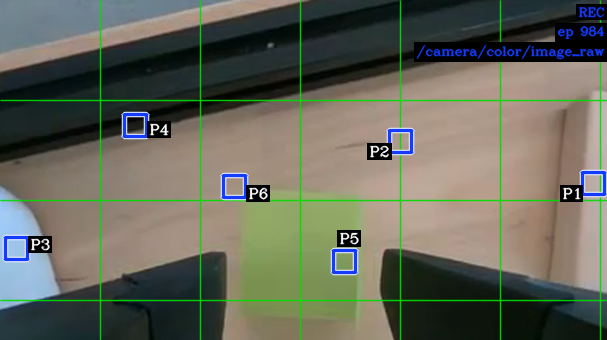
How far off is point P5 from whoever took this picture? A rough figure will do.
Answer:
I'd say 12 centimetres.
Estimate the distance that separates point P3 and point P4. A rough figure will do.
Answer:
It's about 5 centimetres.
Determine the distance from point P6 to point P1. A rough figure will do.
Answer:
Approximately 10 centimetres.
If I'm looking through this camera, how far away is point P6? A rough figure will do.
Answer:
It's 15 centimetres away.
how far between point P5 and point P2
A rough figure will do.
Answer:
Approximately 5 centimetres.
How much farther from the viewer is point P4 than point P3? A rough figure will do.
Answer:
Point P4 is farther by 3 centimetres.
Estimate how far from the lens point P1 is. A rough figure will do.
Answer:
Around 15 centimetres.
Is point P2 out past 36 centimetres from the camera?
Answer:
No
